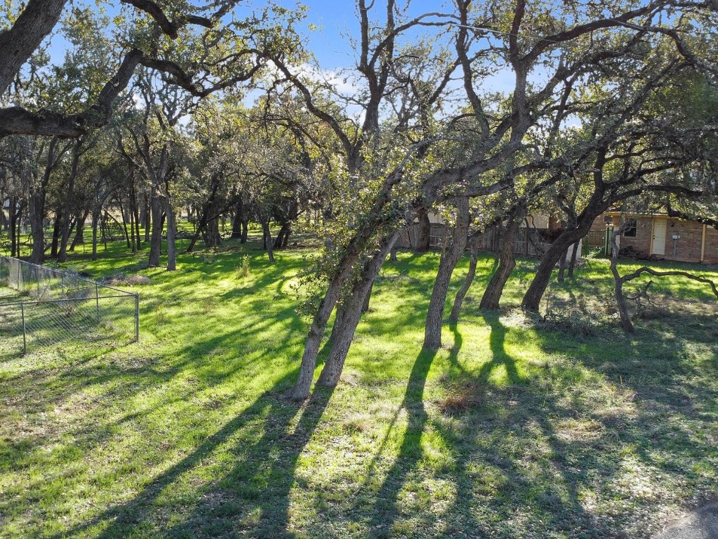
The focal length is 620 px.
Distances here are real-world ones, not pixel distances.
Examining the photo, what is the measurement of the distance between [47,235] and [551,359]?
4584 cm

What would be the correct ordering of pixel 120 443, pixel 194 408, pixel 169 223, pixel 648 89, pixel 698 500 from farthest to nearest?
1. pixel 169 223
2. pixel 648 89
3. pixel 194 408
4. pixel 120 443
5. pixel 698 500

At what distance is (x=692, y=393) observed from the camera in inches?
412

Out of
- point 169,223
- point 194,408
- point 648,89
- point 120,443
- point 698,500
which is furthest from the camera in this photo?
point 169,223

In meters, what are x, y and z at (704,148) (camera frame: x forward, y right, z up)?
(12.43, 6.85, 2.40)

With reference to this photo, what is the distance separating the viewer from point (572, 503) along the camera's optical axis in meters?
6.26

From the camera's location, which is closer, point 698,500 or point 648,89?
point 698,500

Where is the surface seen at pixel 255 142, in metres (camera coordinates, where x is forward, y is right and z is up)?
(21.65, -3.66, 4.48)

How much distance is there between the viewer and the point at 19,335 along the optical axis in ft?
47.5

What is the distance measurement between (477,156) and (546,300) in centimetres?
1057

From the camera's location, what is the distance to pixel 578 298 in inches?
795

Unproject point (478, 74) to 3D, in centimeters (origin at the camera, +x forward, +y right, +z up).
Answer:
(1362, 262, 428)

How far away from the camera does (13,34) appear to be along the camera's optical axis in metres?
7.57

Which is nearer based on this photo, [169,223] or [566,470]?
[566,470]

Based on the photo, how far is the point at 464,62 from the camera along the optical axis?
12.5 metres

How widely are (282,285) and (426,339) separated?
10141mm

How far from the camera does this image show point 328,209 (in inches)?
641

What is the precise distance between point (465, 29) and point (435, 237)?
2636 cm

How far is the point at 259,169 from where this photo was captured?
2279cm

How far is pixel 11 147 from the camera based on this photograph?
84.1ft

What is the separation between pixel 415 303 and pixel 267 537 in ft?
46.7

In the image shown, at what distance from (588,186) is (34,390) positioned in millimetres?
14647

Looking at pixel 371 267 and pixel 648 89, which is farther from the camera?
pixel 648 89
